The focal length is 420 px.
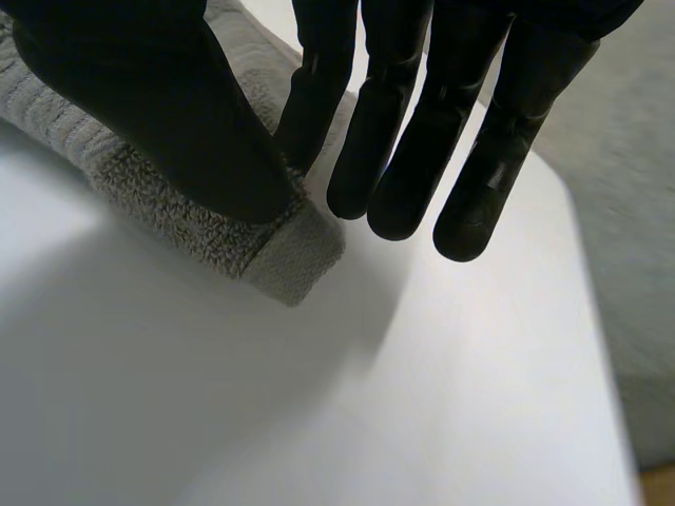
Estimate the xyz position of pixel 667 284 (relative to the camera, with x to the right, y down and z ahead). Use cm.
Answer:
(49.1, 5.1, 60.6)

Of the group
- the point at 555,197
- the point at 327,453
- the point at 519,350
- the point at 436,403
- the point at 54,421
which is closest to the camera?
the point at 54,421

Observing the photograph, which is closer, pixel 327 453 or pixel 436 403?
pixel 327 453

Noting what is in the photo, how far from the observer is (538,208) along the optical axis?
415mm

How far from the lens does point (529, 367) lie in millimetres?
230

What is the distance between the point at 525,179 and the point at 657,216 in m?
0.264

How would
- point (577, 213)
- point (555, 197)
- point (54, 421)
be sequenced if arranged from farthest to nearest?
point (577, 213), point (555, 197), point (54, 421)

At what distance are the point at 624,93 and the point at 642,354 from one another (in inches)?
16.76

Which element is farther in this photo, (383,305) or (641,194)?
(641,194)

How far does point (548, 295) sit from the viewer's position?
293 millimetres

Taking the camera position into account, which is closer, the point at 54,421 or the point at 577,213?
the point at 54,421

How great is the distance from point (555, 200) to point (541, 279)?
0.207 metres

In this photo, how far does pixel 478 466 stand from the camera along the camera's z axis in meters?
0.177

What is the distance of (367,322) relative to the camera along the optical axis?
0.176 meters

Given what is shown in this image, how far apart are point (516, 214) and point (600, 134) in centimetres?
29.2

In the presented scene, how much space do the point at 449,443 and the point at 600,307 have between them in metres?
0.619

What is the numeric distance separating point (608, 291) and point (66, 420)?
28.92 inches

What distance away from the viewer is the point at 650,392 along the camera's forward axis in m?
0.703

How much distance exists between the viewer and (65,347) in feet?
0.357

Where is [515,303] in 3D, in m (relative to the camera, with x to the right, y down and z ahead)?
(0.111, 0.033, 0.253)

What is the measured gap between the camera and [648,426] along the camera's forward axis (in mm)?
735

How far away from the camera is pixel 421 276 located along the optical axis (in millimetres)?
216

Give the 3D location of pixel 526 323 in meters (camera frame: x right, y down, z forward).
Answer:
(0.116, 0.044, 0.249)
